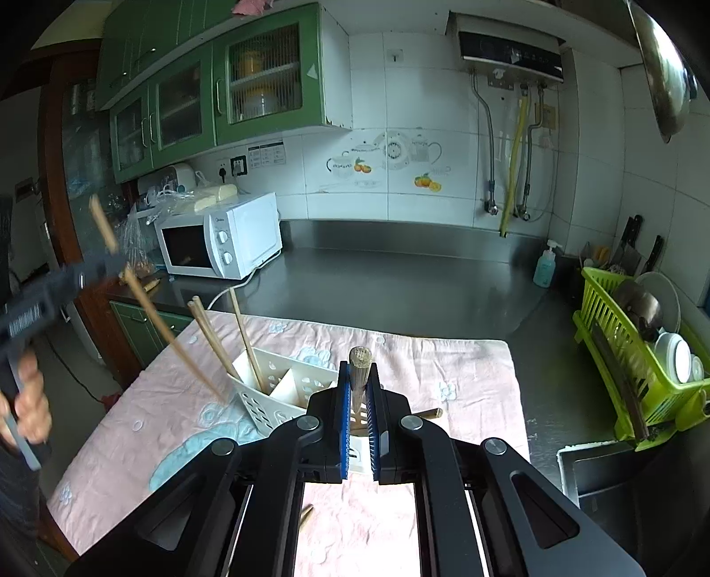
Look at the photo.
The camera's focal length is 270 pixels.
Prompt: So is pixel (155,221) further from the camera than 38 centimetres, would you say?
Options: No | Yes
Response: Yes

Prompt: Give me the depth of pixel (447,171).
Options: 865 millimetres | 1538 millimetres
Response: 865 millimetres

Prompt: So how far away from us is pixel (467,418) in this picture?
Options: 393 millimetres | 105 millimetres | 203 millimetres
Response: 393 millimetres

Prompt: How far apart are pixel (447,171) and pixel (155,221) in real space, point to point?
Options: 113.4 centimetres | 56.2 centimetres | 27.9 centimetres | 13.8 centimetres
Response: 113.4 centimetres

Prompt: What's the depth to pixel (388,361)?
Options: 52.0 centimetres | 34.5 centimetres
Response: 52.0 centimetres

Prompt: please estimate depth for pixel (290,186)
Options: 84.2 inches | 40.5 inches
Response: 40.5 inches

